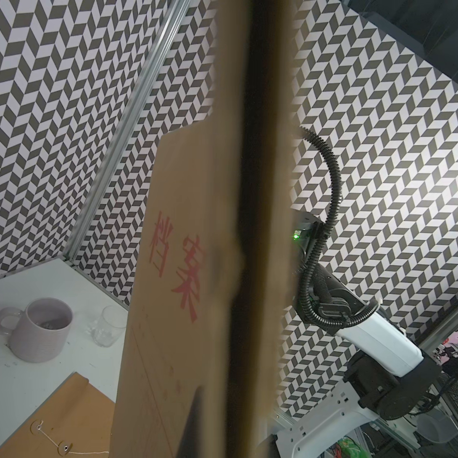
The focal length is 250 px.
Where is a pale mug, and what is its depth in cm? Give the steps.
Pixel: (43, 329)
Endpoints: (28, 305), (43, 361)
Size in the image = sqrt((43 - 28)^2 + (361 - 305)^2) = 58 px
Real size ≈ 11.3 cm
Depth = focal length * real size / size in the image = 250 * 11.3 / 58 = 48.7 cm
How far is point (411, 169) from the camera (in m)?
0.626
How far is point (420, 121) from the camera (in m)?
0.602
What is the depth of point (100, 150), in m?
0.720
